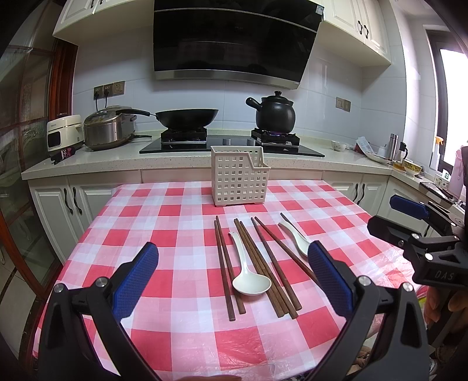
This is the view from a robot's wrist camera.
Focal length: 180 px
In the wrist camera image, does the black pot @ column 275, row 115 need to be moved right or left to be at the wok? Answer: left
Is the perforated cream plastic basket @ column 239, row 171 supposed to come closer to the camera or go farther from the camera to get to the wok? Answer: farther
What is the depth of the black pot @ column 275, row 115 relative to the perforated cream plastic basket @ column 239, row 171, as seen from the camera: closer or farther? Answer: farther
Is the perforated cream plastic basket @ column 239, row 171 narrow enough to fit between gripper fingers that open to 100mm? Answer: no
